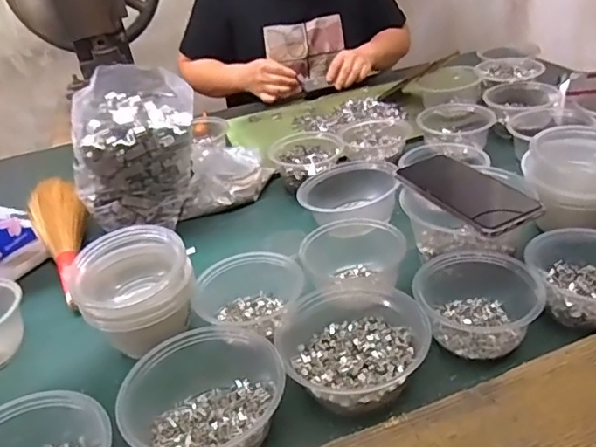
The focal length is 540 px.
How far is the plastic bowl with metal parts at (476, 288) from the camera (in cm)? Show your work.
Opposite edges: (413, 294), (546, 294)
True span ≈ 13.2 cm
Span in pixels = 546 - 413 = 133 px
Distance from the camera = focal length · true span / span in pixels = 540 · 13.2 / 133 = 53.6 cm
